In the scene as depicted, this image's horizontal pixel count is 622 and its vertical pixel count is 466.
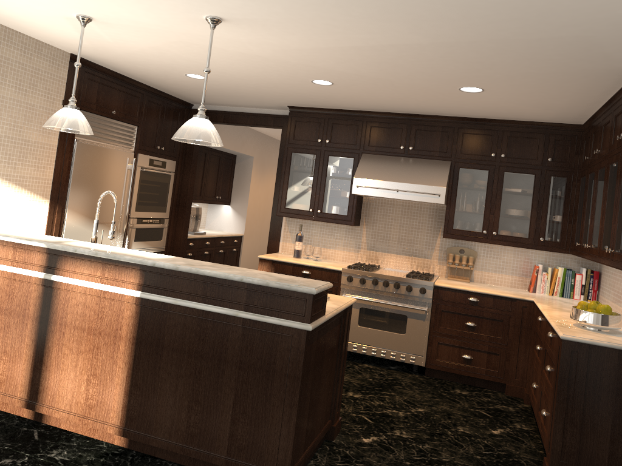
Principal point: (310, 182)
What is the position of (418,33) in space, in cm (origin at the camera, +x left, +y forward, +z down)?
(-63, 315, -88)

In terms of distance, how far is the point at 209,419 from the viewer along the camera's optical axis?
286 centimetres

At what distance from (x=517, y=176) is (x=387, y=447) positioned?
2.99m

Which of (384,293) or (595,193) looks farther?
(384,293)

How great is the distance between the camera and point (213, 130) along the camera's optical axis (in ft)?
10.7

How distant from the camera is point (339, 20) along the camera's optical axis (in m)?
3.10

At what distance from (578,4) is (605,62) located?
946mm

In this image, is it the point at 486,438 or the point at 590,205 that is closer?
the point at 486,438

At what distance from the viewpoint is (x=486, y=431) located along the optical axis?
3.98 meters

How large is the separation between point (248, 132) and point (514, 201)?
4.39 meters

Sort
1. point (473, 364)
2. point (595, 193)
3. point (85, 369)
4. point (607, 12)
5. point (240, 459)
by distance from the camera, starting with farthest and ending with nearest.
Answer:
point (473, 364)
point (595, 193)
point (85, 369)
point (240, 459)
point (607, 12)

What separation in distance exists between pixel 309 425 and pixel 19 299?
191 cm

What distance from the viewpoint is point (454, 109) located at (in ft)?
17.0

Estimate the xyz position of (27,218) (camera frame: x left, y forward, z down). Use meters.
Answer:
(2.38, 4.51, 0.30)

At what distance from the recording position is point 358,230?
19.8 ft

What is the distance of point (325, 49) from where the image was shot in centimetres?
371

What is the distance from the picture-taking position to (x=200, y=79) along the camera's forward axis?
5.19 m

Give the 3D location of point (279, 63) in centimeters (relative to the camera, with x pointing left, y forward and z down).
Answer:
(25, 424, -94)

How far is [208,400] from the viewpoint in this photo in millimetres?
2869

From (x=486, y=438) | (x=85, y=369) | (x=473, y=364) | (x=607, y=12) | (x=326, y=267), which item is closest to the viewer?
(x=607, y=12)

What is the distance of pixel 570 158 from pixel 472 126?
3.17ft

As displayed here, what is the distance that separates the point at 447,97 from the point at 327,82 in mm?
1059

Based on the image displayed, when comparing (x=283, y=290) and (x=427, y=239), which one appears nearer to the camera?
(x=283, y=290)
